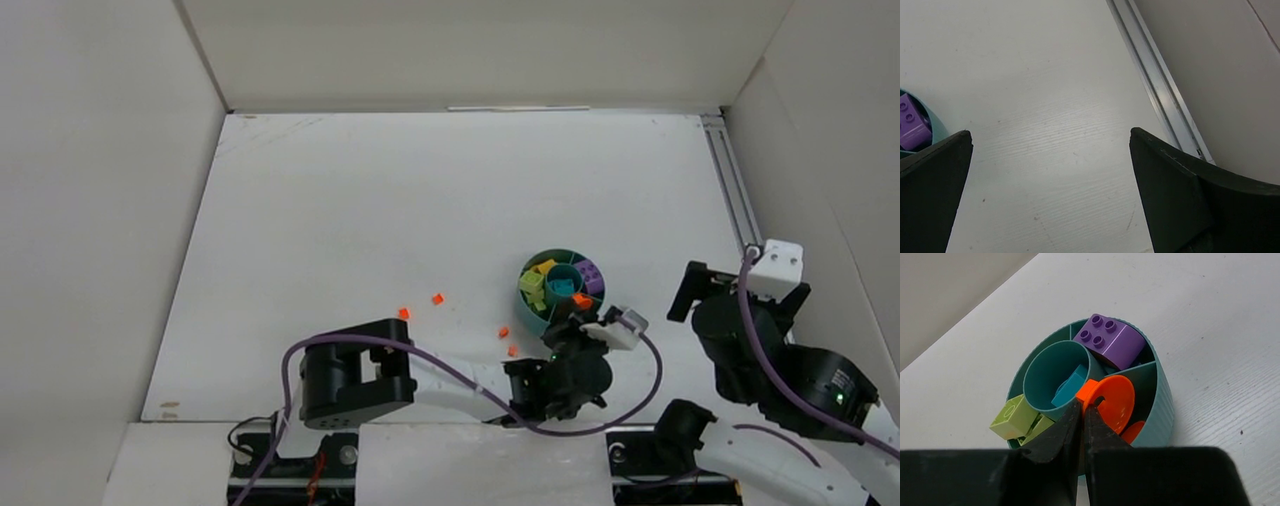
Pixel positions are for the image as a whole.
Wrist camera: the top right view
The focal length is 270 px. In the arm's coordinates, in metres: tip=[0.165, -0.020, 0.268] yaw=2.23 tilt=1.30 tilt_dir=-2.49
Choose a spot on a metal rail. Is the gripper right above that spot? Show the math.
Metal rail: pixel (1148, 64)
Where the gripper would land: (1048, 189)
Gap right in the picture: about 0.175 m
Gap up in the picture: about 0.216 m
Picture right, in the arm's axes = (cos(yaw), sin(yaw)) = (cos(2.23), sin(2.23)) = (-0.612, 0.790)
Picture up, in the arm's axes = (-sin(yaw), cos(yaw)) = (-0.790, -0.612)
Move = gap right * picture right + gap up * picture up = 0.175 * (-0.612, 0.790) + 0.216 * (-0.790, -0.612) = (-0.278, 0.006) m
Target = tip + move = (0.165, -0.020) + (-0.278, 0.006) = (-0.113, -0.014) m
Distance to move = sqrt((-0.278)^2 + 0.006^2) = 0.278 m
Lined up (within 0.02 m)? 0.278 >= 0.02, so no
